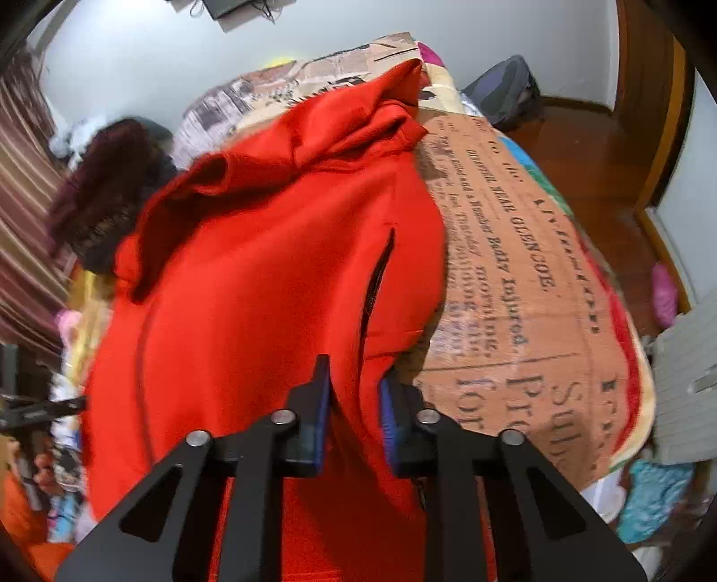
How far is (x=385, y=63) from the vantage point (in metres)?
0.510

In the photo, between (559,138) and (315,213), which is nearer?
(315,213)

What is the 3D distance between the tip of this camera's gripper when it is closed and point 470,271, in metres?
0.082

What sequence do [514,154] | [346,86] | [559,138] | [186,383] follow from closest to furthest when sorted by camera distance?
[186,383], [514,154], [346,86], [559,138]

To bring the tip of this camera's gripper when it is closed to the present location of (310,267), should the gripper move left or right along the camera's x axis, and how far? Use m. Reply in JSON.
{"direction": "left", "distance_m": 0.021}

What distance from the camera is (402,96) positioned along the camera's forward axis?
227mm

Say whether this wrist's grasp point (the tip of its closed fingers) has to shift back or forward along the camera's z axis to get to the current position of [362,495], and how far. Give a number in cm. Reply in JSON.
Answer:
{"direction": "back", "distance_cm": 4.1}

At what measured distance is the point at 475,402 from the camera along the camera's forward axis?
106 mm

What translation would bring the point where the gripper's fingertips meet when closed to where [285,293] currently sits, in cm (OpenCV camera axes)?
(-3.1, -3.9, 0.0)

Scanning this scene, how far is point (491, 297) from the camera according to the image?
0.415 feet

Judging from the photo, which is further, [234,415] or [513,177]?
[513,177]

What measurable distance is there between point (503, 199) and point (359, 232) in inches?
4.61

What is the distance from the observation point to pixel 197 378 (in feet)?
0.378

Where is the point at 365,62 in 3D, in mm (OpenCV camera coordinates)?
(44, -619, 523)

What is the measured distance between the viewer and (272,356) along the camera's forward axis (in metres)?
0.118

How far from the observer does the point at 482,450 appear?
0.203ft

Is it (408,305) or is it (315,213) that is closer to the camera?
(408,305)

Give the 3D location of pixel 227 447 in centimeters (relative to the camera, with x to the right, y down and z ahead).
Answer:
(-3.5, 4.3, 6.5)

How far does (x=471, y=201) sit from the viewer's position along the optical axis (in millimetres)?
178

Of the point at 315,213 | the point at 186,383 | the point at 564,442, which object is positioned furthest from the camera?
the point at 315,213

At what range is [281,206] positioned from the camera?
0.182 metres

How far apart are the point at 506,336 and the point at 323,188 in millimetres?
151

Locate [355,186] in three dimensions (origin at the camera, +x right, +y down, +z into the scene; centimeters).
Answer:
(0.4, -6.9, 16.2)

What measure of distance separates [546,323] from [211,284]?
17.5 centimetres

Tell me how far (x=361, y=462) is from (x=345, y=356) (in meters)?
0.044

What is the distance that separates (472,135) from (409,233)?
7.82 inches

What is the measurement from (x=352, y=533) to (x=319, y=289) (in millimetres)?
114
